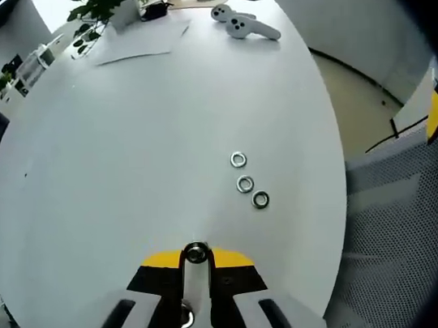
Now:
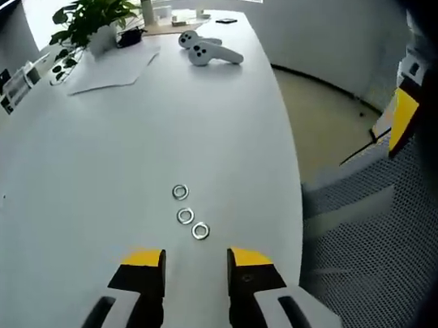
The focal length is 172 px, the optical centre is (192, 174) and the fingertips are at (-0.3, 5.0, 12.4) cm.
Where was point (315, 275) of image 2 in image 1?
[347, 258]
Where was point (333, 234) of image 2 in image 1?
[363, 216]
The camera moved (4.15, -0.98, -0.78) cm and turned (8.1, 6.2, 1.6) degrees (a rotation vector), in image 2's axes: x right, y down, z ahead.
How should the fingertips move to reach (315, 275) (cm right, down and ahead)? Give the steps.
Same point in image 1: (347, 258)
Lens distortion: too large to triangulate
Depth ~ 14.5 cm
Right of the camera ~ 15.4 cm
Down from the camera ~ 12.7 cm
Offset = (right, down, depth) - fingertips = (15.4, 12.7, 14.5) - (-0.3, 5.0, 12.4) = (15.7, 7.7, 2.1) cm
Would closing now pinch that exact spot? no
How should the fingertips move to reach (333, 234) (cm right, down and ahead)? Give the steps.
Same point in image 1: (363, 216)
Lens distortion: too large to triangulate
Depth ~ 15.0 cm
Right of the camera ~ 17.5 cm
Down from the camera ~ 7.5 cm
Offset = (right, down, depth) - fingertips = (17.5, 7.5, 15.0) - (-0.3, 5.0, 12.4) = (17.8, 2.5, 2.6) cm
Would closing now pinch that exact spot? no
